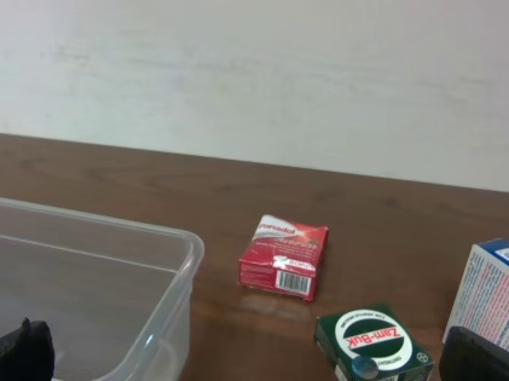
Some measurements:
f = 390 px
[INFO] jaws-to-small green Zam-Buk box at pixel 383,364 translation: 9.4cm to the right, 13.6cm down and 13.0cm forward
